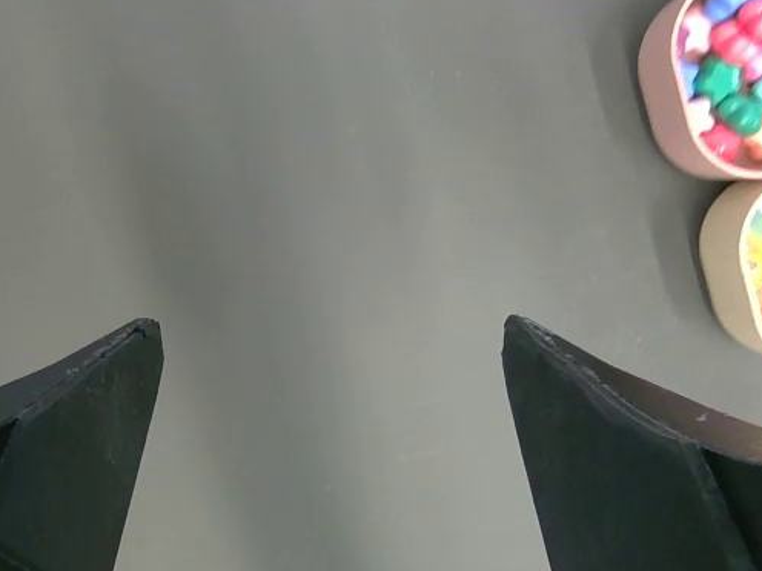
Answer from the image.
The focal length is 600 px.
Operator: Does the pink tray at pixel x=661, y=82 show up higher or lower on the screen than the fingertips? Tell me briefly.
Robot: The pink tray at pixel x=661, y=82 is higher in the photo.
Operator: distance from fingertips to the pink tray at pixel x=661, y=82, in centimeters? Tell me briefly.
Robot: Looks like 25.1 cm.
